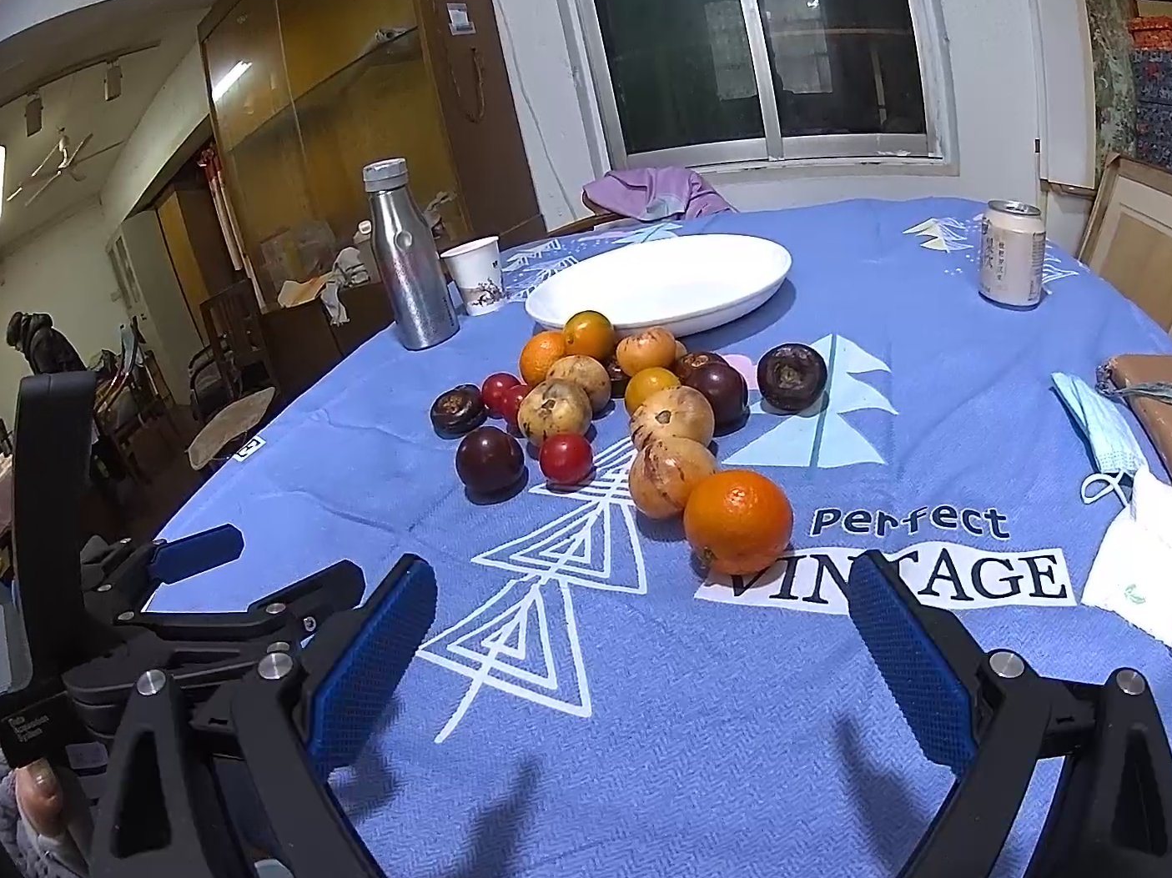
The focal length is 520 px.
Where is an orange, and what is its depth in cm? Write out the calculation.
Pixel: (740, 515)
Edges: (691, 547), (785, 495)
Size in pixels = sqrt((785 - 691)^2 + (547 - 495)^2) = 107 px
True size: about 4.3 cm
Depth = focal length * true size / size in pixels = 520 * 4.3 / 107 = 20.9 cm
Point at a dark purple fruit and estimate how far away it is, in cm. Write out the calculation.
Pixel: (791, 373)
Edges: (757, 377), (827, 377)
Size in pixels = 827 - 757 = 70 px
True size: about 4.3 cm
Depth = focal length * true size / size in pixels = 520 * 4.3 / 70 = 31.9 cm
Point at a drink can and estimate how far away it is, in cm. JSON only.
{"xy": [1013, 226], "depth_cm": 33.5}
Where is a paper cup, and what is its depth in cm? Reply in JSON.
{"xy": [475, 263], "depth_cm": 56.5}
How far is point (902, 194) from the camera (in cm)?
133.6
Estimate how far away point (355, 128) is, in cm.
125.6
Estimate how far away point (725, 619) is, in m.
0.190
